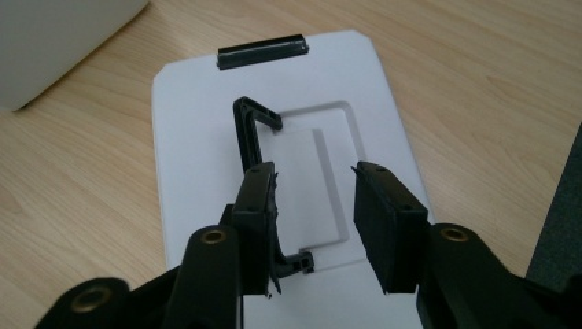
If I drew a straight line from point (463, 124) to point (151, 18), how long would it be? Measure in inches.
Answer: 10.9 in or so.
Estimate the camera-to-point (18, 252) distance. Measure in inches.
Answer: It's about 8.3 in away.
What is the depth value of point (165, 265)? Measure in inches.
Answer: It's roughly 8.1 in from the lens.
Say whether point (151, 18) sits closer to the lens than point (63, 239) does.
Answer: no
